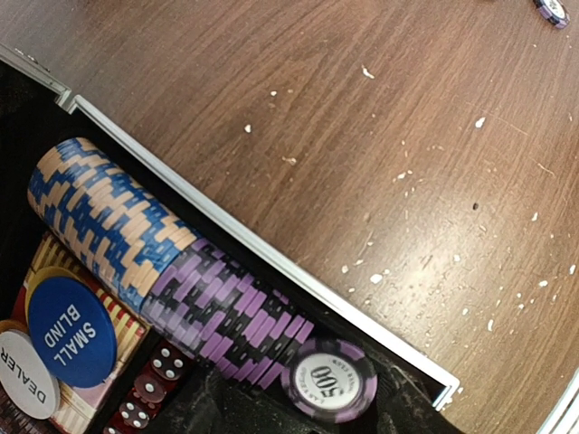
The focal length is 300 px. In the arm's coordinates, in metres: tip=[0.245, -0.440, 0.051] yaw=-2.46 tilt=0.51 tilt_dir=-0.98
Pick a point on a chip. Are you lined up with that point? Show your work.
Chip: at (330, 380)
Where the gripper would land: (300, 383)
Error right in the picture ≈ 0.009 m
Error up in the picture ≈ 0.004 m
Picture right, in the arm's axes = (cos(yaw), sin(yaw)) = (cos(-2.46), sin(-2.46)) = (-0.777, -0.630)
Picture up, in the arm's axes = (-sin(yaw), cos(yaw)) = (0.630, -0.777)
Move = error right × picture right + error up × picture up = 0.009 × (-0.777, -0.630) + 0.004 × (0.630, -0.777) = (-0.004, -0.009) m
Goal = tip + move = (0.245, -0.440) + (-0.004, -0.009) = (0.241, -0.449) m
Distance to move = √((-0.004)² + (-0.009)²) = 0.010 m
Lined up (within 0.02 m)? 0.010 < 0.02, so yes
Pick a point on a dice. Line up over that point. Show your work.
Dice: at (169, 363)
Where the gripper would land: (300, 383)
Error right in the picture ≈ -0.052 m
Error up in the picture ≈ -0.002 m
Picture right, in the arm's axes = (cos(yaw), sin(yaw)) = (cos(-2.46), sin(-2.46)) = (-0.777, -0.630)
Picture up, in the arm's axes = (-sin(yaw), cos(yaw)) = (0.630, -0.777)
Move = error right × picture right + error up × picture up = -0.052 × (-0.777, -0.630) + (-0.002) × (0.630, -0.777) = (0.039, 0.034) m
Goal = tip + move = (0.245, -0.440) + (0.039, 0.034) = (0.284, -0.406) m
Distance to move = √(0.039² + 0.034²) = 0.052 m
Lined up before the move (within 0.02 m)? 0.052 ≥ 0.02, so no
